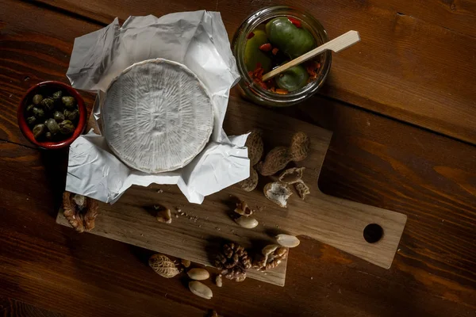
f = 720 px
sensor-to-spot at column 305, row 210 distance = 72.8 cm
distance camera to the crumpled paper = 64.5 cm
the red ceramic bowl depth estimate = 70.1 cm
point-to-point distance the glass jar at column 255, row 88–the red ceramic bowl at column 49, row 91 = 20.5 cm
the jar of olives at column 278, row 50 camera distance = 67.3 cm
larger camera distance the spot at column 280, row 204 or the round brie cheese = the spot at column 280, row 204
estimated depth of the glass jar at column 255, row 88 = 66.1 cm
